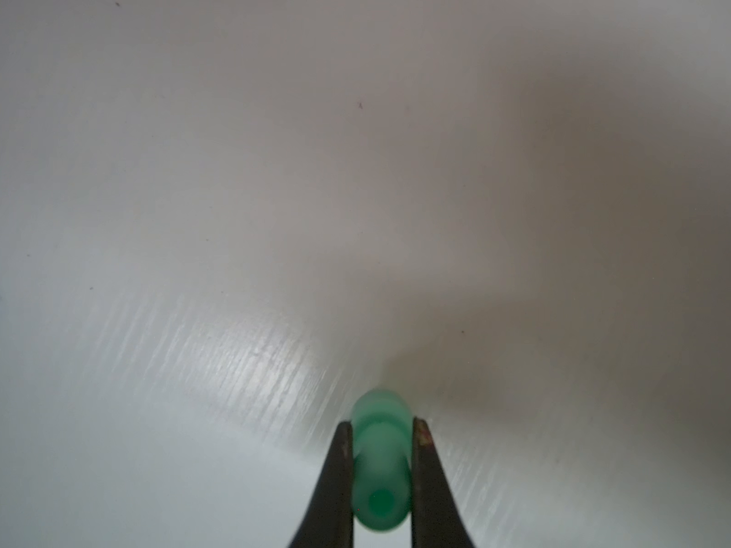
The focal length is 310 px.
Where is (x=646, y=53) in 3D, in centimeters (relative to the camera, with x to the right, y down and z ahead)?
(11.1, -8.1, 11.3)

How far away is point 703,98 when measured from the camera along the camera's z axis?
11.4 cm

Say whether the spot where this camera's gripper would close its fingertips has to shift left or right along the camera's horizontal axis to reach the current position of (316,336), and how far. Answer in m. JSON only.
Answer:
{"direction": "left", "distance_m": 0.024}

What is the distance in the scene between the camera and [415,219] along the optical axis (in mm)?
116

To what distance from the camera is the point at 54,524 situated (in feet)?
0.392

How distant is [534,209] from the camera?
0.381 ft

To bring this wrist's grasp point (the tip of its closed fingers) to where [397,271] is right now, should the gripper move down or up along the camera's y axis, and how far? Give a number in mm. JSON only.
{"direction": "up", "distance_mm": 50}

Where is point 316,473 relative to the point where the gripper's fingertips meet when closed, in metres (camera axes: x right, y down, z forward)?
(-0.025, 0.023, 0.026)

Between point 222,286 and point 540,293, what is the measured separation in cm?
12.1

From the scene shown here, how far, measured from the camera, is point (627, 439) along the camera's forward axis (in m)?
0.121

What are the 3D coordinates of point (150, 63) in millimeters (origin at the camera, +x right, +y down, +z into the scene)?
(-75, -69, 110)

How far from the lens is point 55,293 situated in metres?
0.114

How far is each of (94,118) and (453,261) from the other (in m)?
0.136

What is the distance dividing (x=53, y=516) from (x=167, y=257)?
9.7 centimetres

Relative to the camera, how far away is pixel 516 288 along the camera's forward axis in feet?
0.386

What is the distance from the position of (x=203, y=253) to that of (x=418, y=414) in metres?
0.099

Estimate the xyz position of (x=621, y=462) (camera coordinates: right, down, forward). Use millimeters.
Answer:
(105, 73, 122)

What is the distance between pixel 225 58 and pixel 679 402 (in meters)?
0.217

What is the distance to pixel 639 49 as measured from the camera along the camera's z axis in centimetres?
11.3

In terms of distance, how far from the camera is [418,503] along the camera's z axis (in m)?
0.064

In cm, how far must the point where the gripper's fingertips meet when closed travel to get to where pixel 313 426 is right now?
3.5

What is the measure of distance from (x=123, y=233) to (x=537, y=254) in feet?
0.503
